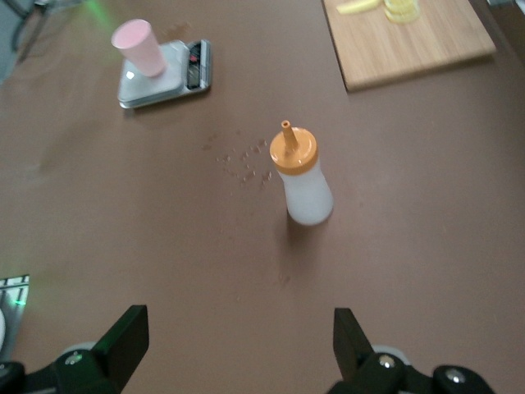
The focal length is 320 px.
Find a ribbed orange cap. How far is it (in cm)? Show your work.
Location: (294, 153)
Edge pixels: (283, 173), (305, 128)
Span in pixels = sqrt((305 - 283)**2 + (173 - 128)**2) = 50 px
Physical span ~ 5.5 cm
Depth = focal length * physical span / span in pixels = 320 * 5.5 / 50 = 35.2 cm
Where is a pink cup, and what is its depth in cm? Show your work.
Location: (134, 38)
Edge pixels: (129, 60), (154, 35)
Span in pixels = sqrt((154 - 129)**2 + (60 - 35)**2) = 35 px
Physical span ~ 6.8 cm
Depth = focal length * physical span / span in pixels = 320 * 6.8 / 35 = 62.2 cm
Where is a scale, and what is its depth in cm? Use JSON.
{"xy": [186, 75], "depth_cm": 65.7}
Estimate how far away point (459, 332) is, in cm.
37.6
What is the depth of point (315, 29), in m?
0.65
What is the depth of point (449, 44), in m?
0.53
